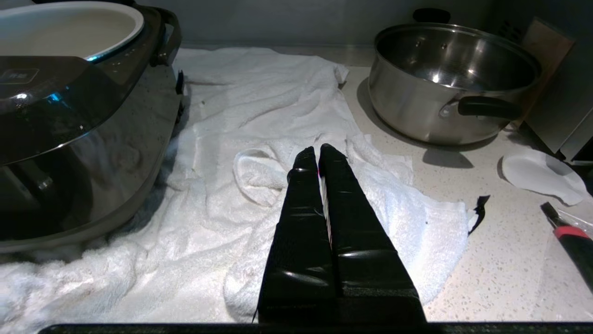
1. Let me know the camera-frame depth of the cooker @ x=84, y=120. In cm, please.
The depth is 23.2 centimeters.
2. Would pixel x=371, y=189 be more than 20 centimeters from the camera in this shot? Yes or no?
yes
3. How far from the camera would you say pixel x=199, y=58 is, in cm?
Looks like 62.1 centimeters.
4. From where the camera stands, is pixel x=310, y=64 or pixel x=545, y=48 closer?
Looks like pixel x=545, y=48.
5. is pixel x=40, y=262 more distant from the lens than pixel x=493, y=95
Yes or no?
no
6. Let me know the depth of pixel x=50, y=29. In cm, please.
Approximately 41.7 centimeters.
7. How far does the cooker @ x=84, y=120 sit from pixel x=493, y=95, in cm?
Somewhere around 44.4 centimeters.
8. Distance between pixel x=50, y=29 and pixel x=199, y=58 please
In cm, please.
Roughly 25.2 centimeters.
